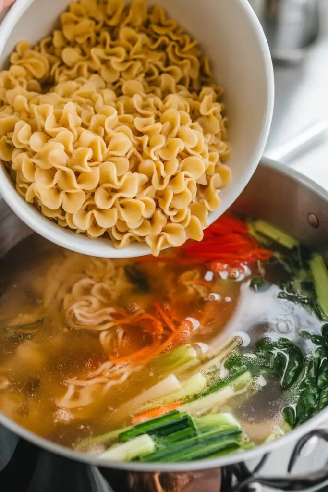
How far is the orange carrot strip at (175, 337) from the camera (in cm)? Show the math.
Opposite edges: (145, 362), (189, 321)
Actual span ≈ 4.3 cm
Span in pixels = √((189 − 145)² + (362 − 321)²) = 60 px
Focal length ≈ 710 px
Depth = focal length × actual span ÷ span in pixels = 710 × 4.3 ÷ 60 = 50.9 cm
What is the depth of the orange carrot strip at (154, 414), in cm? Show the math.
Opposite edges: (132, 421), (182, 402)
Actual span ≈ 3.5 cm
Span in pixels = √((182 − 132)² + (421 − 402)²) = 53 px
Depth = focal length × actual span ÷ span in pixels = 710 × 3.5 ÷ 53 = 46.9 cm
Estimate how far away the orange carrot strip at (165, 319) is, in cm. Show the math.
Opposite edges: (155, 303), (175, 331)
Actual span ≈ 2.5 cm
Span in pixels = √((175 − 155)² + (331 − 303)²) = 34 px
Depth = focal length × actual span ÷ span in pixels = 710 × 2.5 ÷ 34 = 52.2 cm
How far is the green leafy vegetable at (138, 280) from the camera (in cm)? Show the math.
Opposite edges: (127, 265), (147, 292)
Actual span ≈ 2.6 cm
Span in pixels = √((147 − 127)² + (292 − 265)²) = 34 px
Depth = focal length × actual span ÷ span in pixels = 710 × 2.6 ÷ 34 = 54.3 cm
